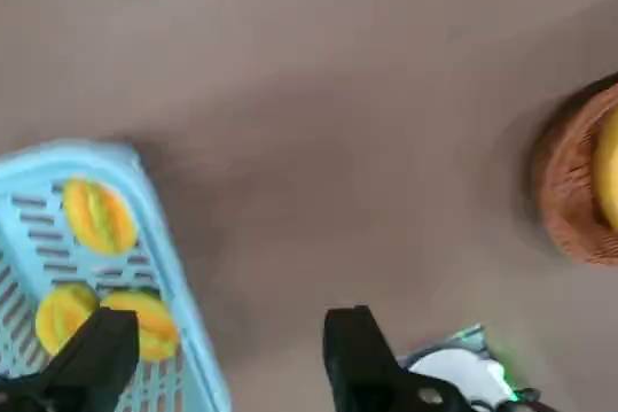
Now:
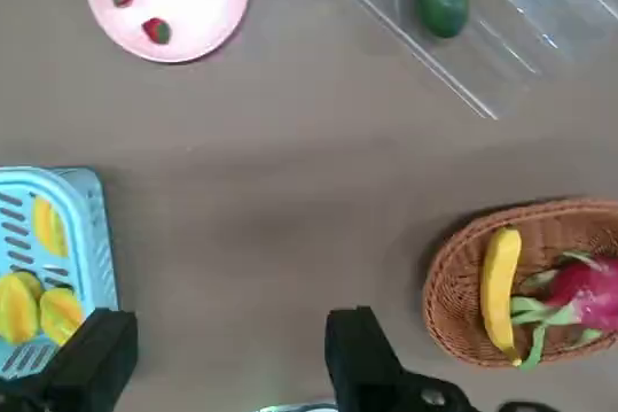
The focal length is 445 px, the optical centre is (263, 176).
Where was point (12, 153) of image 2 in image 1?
[17, 144]
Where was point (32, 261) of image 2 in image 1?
[76, 268]
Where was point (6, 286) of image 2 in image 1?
[55, 305]
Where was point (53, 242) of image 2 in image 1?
[100, 237]
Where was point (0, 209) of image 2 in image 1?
[21, 216]
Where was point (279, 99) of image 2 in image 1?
[332, 1]
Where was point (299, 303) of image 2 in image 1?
[394, 243]
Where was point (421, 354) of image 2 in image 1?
[534, 264]
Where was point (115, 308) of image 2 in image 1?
[189, 299]
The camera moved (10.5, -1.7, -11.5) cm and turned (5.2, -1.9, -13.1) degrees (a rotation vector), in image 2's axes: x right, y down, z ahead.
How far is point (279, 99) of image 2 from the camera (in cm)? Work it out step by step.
In image 1: (332, 1)
Lens distortion: small
Without the rotation = (332, 1) rotated by (-5.2, 1.9, 13.1) degrees = (377, 66)
Parallax in x = 377 − 279 = 98 px
Pixels from centre = 377 − 263 = 114 px
Depth = (focal length × move right − pixels from centre × move ahead) ÷ parallax = (445 × 10.5 − 114 × (-11.5)) ÷ 98 = (4672.5 − (-1311)) ÷ 98 = 5983.5 ÷ 98 = 61.1 cm
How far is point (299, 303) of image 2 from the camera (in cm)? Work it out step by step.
In image 1: (394, 243)
Lens distortion: small
Without the rotation = (394, 243) rotated by (-5.2, 1.9, 13.1) degrees = (389, 316)
Parallax in x = 389 − 299 = 90 px
Pixels from centre = 389 − 263 = 126 px
Depth = (focal length × move right − pixels from centre × move ahead) ÷ parallax = (445 × 10.5 − 126 × (-11.5)) ÷ 90 = (4672.5 − (-1449)) ÷ 90 = 6121.5 ÷ 90 = 68.0 cm
